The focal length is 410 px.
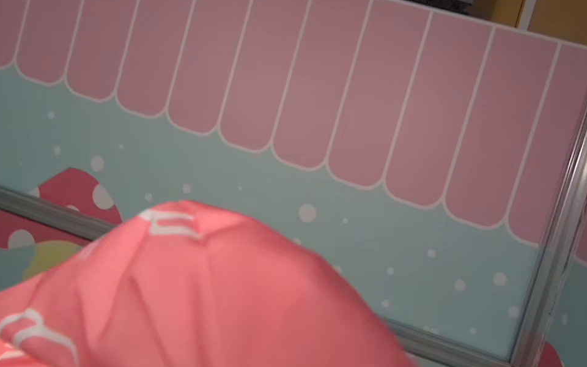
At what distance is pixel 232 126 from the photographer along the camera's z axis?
745 millimetres

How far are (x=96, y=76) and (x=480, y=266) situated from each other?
2.499 ft

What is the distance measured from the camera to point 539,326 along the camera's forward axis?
0.652 meters

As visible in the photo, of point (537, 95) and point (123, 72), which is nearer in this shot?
point (537, 95)

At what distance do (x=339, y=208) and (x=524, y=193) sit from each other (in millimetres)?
309

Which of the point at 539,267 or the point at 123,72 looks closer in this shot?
the point at 539,267

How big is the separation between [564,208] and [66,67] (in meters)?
0.901

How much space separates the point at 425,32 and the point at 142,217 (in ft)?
2.210

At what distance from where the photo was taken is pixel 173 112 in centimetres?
76.0

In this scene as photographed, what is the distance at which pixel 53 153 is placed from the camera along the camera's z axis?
0.803m

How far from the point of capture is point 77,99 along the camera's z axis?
2.578 ft

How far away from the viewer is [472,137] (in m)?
0.680

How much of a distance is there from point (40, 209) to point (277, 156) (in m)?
0.459

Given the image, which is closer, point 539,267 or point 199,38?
point 539,267

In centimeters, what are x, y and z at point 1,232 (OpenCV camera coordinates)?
(-57.6, 8.8, 83.5)

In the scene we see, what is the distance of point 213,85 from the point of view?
74.4 centimetres

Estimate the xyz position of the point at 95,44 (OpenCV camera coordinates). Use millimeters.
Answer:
(-366, -241, 772)

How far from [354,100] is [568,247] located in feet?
1.339

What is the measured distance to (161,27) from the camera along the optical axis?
2.461 feet

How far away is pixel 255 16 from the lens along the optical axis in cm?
72.3

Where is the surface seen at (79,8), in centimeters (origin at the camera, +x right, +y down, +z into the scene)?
(-39.5, -30.3, 77.1)
